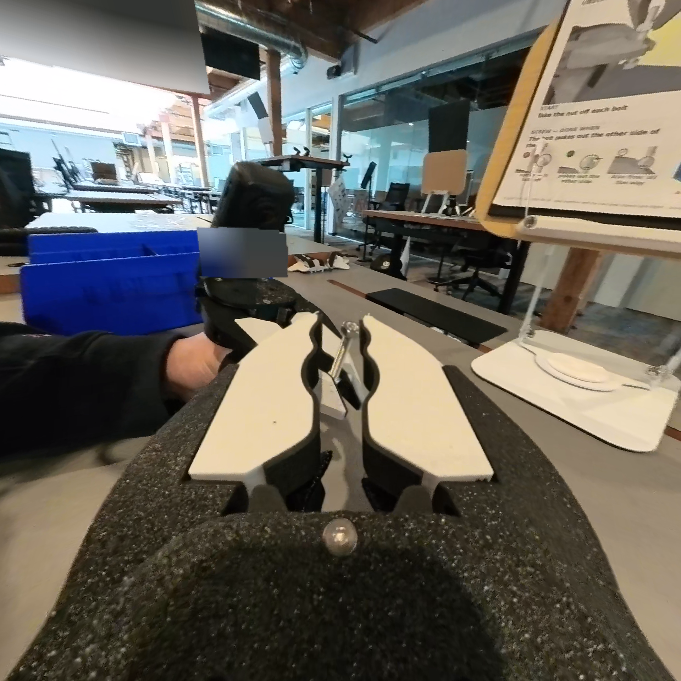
Length of the straight line joining the instruction board at pixel [608, 110] and the point at [78, 116]? Measure in m.
7.197 meters
In this image, which is closer: the black mat at pixel [435, 313] or the instruction board at pixel [608, 110]?
the instruction board
How much distance separates the camera from the bolt at pixel [342, 353]? Measure in m.
0.161 meters
The point at [425, 94] and the black mat at pixel [435, 313]: distance? Measure in m.
5.007 meters
